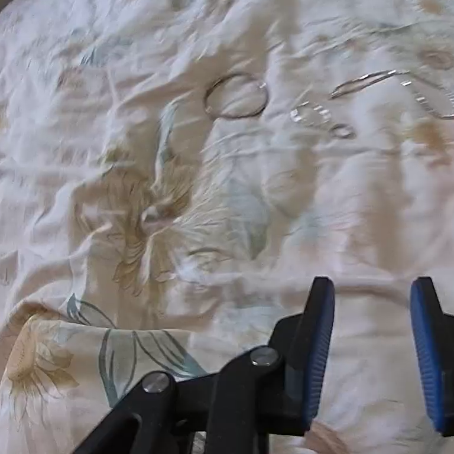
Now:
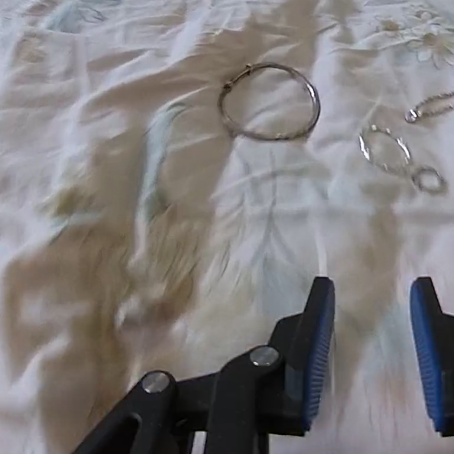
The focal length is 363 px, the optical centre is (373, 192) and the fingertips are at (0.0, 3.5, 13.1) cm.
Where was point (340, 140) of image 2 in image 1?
[281, 113]
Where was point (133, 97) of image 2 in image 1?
[149, 100]
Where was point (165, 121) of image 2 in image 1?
[171, 111]
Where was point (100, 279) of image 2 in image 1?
[132, 200]
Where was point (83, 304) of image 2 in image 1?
[121, 209]
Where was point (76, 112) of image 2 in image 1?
[112, 112]
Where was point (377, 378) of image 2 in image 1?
[297, 242]
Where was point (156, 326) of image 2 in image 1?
[165, 219]
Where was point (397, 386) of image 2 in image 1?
[311, 247]
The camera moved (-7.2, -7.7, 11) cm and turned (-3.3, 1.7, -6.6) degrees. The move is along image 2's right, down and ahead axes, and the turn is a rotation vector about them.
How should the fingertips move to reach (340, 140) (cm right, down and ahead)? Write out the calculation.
Match in image 1: (281, 113)
Lens distortion: too large to triangulate
Estimated depth ≈ 23.9 cm
Right of the camera = (x − centre x) × depth / focal length = (340 − 373) × 23.9 / 363 = -2.2 cm
Down from the camera = (y − centre y) × depth / focal length = (140 − 192) × 23.9 / 363 = -3.4 cm
From the fingertips = (right, down, depth) − fingertips = (-2.2, -3.4, 23.9) − (0.0, 3.5, 13.1) = (-2.2, -6.9, 10.8) cm
Between the fingers? no
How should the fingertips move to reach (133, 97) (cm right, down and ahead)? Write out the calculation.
Match in image 1: (149, 100)
Lens distortion: too large to triangulate
Estimated depth ≈ 18.8 cm
Right of the camera ≈ -15.2 cm
Down from the camera ≈ -6.0 cm
From the fingertips = (right, down, depth) − fingertips = (-15.2, -6.0, 18.8) − (0.0, 3.5, 13.1) = (-15.2, -9.5, 5.7) cm
Between the fingers? no
